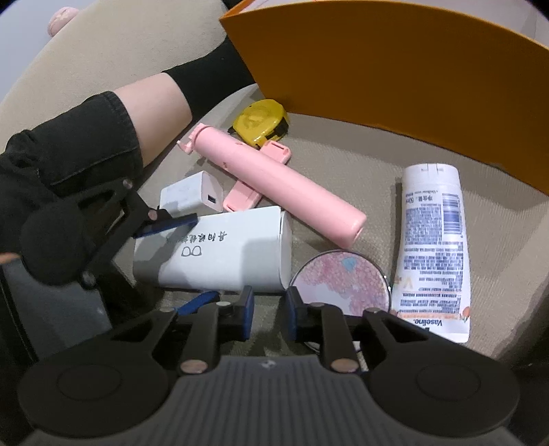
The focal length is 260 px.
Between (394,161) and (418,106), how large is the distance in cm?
5.0

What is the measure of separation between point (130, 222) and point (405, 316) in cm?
18.8

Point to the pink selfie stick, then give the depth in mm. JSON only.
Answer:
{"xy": [274, 185], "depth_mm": 193}

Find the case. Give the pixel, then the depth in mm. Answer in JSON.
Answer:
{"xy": [219, 250], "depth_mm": 197}

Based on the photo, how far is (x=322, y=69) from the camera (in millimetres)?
169

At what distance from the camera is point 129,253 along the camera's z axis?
0.888 feet

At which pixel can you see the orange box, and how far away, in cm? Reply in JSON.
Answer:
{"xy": [394, 69], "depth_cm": 13.4}

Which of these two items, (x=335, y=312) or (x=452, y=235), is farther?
(x=452, y=235)

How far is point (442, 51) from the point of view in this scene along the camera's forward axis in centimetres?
9.9

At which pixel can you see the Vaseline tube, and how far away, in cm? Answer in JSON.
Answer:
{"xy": [432, 247], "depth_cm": 13.7}

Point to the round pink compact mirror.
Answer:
[343, 281]

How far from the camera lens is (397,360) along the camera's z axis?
2.16 inches

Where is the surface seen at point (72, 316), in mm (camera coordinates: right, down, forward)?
(-118, 50, 107)

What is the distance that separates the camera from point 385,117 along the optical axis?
0.183 metres

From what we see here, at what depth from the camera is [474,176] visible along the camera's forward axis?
0.503ft

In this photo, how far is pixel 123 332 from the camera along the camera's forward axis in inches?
2.64

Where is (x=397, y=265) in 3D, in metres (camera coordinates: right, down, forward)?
(0.080, 0.023, 0.153)

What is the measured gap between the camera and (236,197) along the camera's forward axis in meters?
0.224

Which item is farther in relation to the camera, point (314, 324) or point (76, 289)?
point (76, 289)

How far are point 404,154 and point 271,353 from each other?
0.188m

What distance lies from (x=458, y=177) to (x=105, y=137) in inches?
12.94

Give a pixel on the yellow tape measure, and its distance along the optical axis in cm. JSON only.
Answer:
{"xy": [260, 120], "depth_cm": 22.6}

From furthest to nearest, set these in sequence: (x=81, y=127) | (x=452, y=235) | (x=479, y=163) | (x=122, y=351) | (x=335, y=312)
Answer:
(x=81, y=127) > (x=479, y=163) > (x=452, y=235) > (x=335, y=312) > (x=122, y=351)
